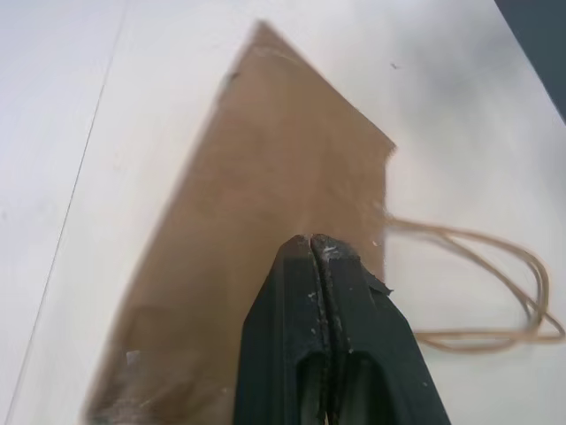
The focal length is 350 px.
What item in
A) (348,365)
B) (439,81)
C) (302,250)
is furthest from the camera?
(439,81)

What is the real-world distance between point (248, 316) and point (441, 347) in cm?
16.8

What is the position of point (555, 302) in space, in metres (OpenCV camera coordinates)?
(0.159, 0.051, 0.198)

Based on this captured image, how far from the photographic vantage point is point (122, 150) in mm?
296

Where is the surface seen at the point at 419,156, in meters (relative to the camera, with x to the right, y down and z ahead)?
(0.099, -0.042, 0.250)

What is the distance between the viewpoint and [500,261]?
21.3cm

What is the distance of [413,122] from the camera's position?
0.872 feet

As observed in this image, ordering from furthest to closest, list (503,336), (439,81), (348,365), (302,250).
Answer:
(439,81) → (503,336) → (302,250) → (348,365)

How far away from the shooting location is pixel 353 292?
6.7cm

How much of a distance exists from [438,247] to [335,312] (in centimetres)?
18.1

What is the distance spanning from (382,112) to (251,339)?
0.246 m

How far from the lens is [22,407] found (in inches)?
8.19

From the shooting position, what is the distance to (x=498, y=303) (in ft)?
0.662

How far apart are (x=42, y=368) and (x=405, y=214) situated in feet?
0.827

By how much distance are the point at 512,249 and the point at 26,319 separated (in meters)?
0.324

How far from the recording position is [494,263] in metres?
0.213

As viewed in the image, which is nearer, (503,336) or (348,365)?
(348,365)

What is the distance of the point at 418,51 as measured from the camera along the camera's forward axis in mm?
304

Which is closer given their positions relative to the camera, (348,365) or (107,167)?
(348,365)

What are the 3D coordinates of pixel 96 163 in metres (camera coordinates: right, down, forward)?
(-0.157, -0.043, 0.293)

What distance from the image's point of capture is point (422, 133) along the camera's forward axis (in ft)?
0.857

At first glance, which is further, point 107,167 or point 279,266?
point 107,167

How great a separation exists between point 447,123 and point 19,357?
1.126 ft
